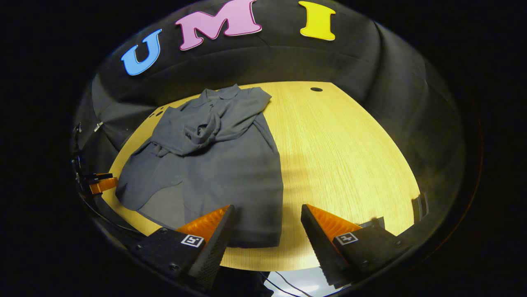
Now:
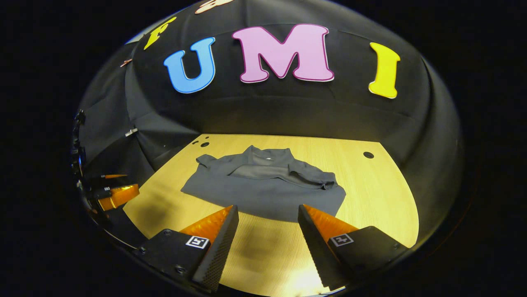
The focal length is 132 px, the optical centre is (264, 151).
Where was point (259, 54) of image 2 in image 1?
[195, 28]
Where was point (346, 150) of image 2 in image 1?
[292, 91]
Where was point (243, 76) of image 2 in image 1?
[181, 46]
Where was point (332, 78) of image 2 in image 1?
[260, 29]
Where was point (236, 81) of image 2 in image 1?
[177, 51]
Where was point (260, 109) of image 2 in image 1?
[201, 67]
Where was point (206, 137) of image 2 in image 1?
[161, 108]
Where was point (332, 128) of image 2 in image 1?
[271, 71]
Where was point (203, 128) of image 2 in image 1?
[158, 101]
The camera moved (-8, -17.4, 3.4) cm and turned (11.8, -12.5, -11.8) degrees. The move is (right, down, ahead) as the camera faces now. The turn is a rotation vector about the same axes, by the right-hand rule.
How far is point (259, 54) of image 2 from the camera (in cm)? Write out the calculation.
In image 1: (195, 28)
Lens distortion: too large to triangulate
Estimated depth ≈ 35.2 cm
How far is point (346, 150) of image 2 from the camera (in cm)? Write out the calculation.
In image 1: (292, 91)
Lens distortion: too large to triangulate
Estimated depth ≈ 53.4 cm
